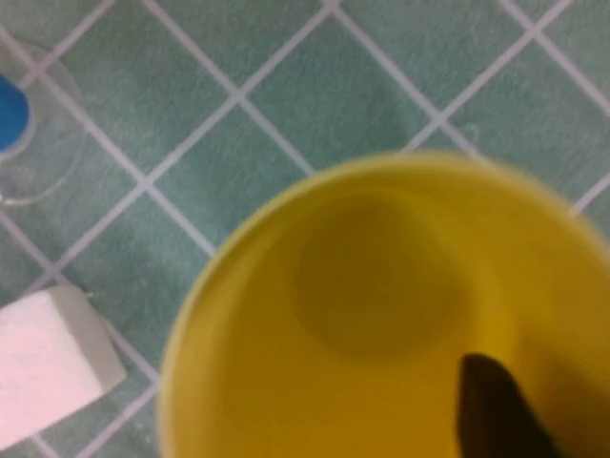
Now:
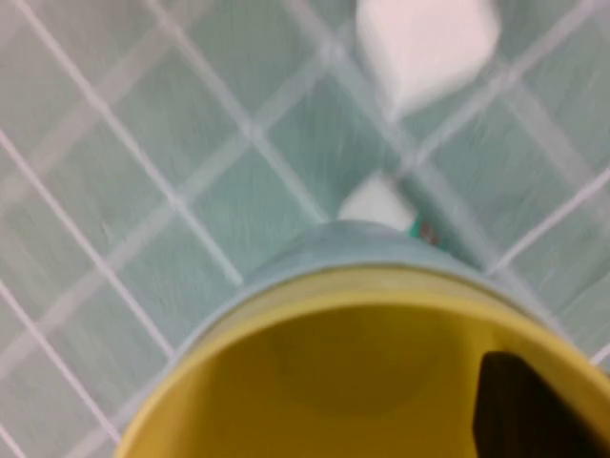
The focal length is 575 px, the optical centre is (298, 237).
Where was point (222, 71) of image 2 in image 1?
out of view
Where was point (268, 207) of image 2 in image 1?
out of view
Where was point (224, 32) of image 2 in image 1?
out of view
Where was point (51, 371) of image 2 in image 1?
out of view
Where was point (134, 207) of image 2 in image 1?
out of view
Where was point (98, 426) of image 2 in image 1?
out of view
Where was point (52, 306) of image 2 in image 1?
out of view
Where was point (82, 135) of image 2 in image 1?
out of view
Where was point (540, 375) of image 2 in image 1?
on the gripper
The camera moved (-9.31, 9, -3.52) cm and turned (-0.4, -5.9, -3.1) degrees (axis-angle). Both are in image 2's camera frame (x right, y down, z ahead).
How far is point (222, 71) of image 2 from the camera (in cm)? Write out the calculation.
Same point in image 1: out of view, so can't triangulate
Depth ≈ 23.9 cm
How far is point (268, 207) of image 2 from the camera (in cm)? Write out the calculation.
Same point in image 1: out of view, so can't triangulate
Depth ≈ 24.1 cm
